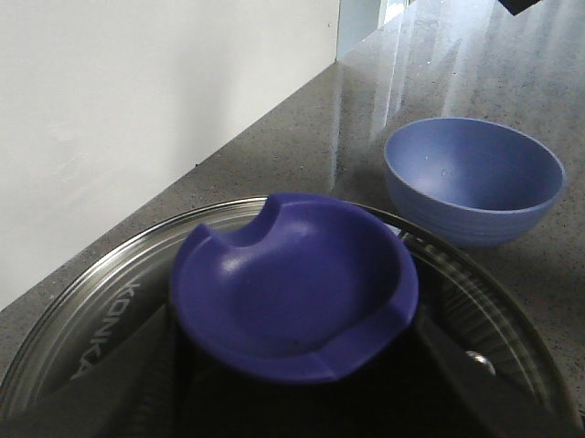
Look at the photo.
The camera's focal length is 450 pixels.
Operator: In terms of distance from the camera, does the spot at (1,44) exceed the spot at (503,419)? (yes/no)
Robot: Yes.
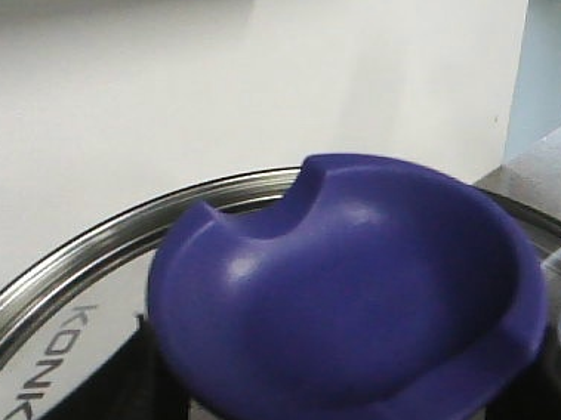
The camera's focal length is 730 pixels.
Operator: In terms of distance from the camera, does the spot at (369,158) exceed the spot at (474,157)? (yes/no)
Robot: No.
